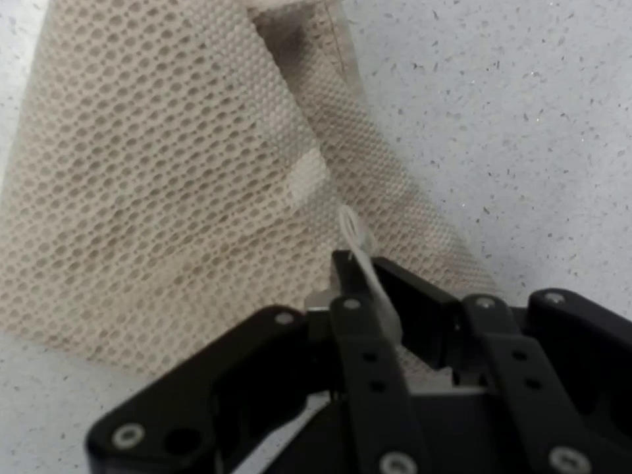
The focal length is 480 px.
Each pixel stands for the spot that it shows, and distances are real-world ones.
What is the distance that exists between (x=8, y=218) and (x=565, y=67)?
0.841 feet

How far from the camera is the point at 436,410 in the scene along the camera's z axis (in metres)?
0.09

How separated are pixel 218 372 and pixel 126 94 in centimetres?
11.4

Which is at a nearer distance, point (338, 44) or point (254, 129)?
point (254, 129)

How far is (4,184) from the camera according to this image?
0.583ft

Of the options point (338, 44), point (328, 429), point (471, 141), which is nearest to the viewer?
point (328, 429)

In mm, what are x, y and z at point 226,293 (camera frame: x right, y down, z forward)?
(-37, 23, 195)

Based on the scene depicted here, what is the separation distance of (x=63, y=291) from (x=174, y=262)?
0.05m

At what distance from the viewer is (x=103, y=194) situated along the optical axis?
17.6cm

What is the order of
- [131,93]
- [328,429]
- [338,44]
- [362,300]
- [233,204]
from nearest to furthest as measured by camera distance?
[328,429], [362,300], [131,93], [233,204], [338,44]

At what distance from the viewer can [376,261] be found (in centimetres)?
16.5

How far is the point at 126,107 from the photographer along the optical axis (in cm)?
16.7

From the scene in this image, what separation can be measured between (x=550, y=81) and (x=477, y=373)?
0.601ft

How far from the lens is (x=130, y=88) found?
16.5 cm

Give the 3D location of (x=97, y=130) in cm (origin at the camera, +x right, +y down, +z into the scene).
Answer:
(-7.9, -3.9, 16.8)

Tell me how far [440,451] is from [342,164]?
15.2 cm

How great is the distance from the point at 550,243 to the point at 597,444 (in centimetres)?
20.1

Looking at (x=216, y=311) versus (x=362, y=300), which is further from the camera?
(x=216, y=311)

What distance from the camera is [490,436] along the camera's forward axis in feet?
0.29

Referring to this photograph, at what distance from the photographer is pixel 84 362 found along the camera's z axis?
8.64 inches

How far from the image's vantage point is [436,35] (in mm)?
220

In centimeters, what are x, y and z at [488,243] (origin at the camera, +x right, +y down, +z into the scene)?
(8.7, 0.3, 25.2)

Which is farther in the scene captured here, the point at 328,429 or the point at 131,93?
the point at 131,93
